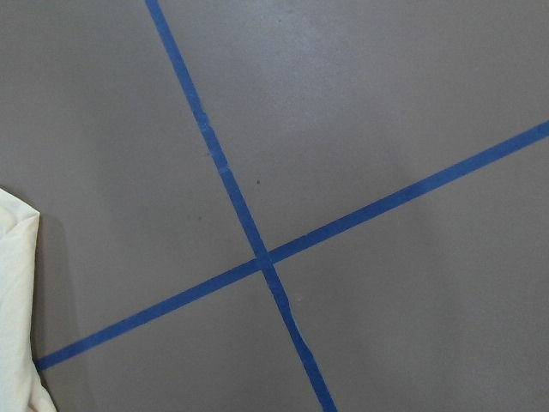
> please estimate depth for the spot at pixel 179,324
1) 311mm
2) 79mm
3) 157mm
1) 311mm
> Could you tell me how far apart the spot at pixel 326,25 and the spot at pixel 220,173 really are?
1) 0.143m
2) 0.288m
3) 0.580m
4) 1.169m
1) 0.143m
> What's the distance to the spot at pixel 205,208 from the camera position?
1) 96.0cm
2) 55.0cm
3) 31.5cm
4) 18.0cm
3) 31.5cm
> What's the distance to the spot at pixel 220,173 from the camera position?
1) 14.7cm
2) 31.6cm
2) 31.6cm
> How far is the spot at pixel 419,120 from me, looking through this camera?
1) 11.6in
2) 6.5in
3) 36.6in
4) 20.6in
1) 11.6in
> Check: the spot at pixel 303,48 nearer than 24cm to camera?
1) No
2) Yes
1) No
